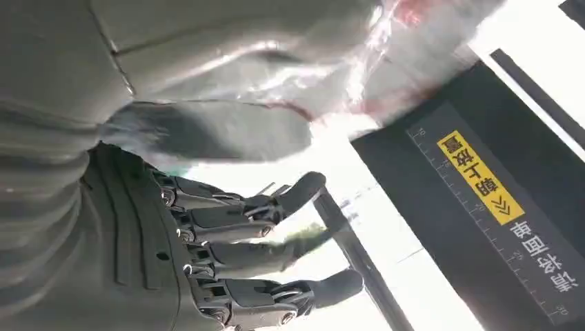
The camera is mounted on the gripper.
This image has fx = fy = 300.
Could you estimate how far the point located at (483, 186) is from the camera? Tell me briefly.
Answer:
Estimated at 26.3 centimetres.
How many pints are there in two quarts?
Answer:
Four pints.
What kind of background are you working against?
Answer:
The background is a very bright, overexposed white area with a black, printed panel in it.
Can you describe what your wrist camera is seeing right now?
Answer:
My grey robotic hand, with its jointed fingers, fills much of the left side of the view, and a blurry, shiny, transparent plastic-looking item with reddish marks is at the top. On the right is a black surface with a ruler-like scale, white Chinese characters and a yellow label. The background is very bright and washed out.
